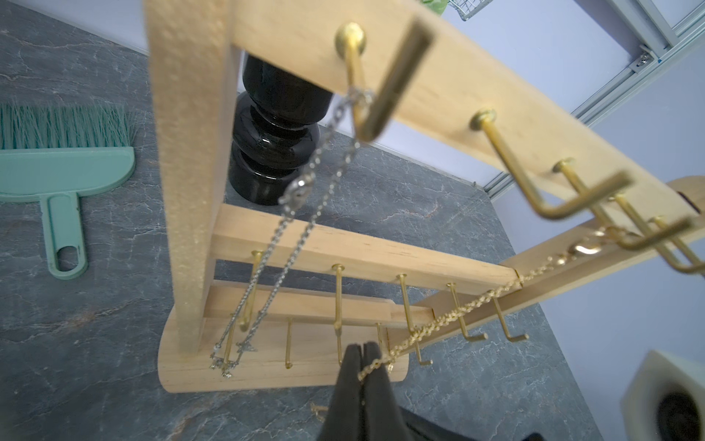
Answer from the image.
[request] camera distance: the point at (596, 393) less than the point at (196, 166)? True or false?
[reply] False
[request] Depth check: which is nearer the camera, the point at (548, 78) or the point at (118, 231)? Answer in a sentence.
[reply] The nearer to the camera, of the point at (548, 78) and the point at (118, 231), is the point at (118, 231).
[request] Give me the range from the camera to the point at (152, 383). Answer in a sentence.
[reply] Measured from the camera, the point at (152, 383) is 0.198 metres away.
